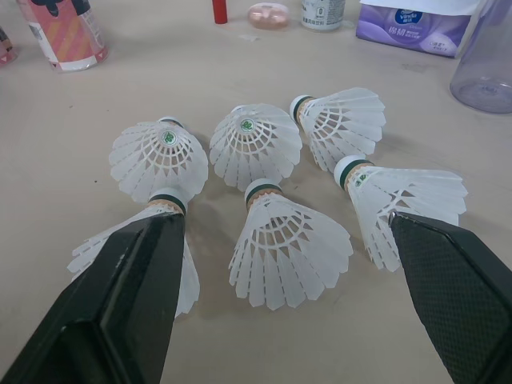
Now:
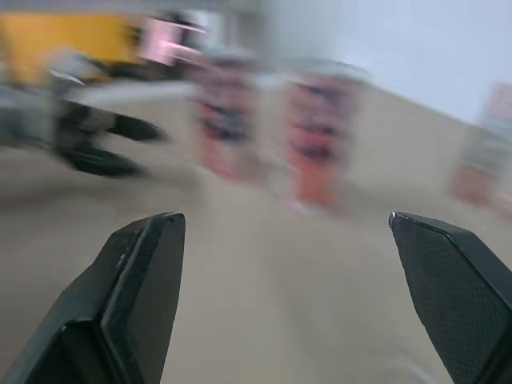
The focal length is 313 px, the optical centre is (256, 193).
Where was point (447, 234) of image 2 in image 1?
on the gripper
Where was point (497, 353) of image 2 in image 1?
on the gripper
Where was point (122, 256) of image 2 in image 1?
on the gripper
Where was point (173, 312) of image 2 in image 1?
on the gripper
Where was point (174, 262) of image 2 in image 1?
on the gripper
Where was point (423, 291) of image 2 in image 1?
on the gripper
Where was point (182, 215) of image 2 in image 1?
on the gripper
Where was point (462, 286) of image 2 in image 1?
on the gripper
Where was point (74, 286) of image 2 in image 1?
on the gripper
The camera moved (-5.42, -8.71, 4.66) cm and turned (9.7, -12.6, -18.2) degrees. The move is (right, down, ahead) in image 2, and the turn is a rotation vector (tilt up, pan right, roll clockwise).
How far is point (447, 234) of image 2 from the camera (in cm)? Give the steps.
Match in image 1: it moves with the camera, so can't triangulate
Estimated depth ≈ 7.3 cm
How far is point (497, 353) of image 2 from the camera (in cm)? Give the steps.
Match in image 1: it moves with the camera, so can't triangulate
Estimated depth ≈ 5.8 cm
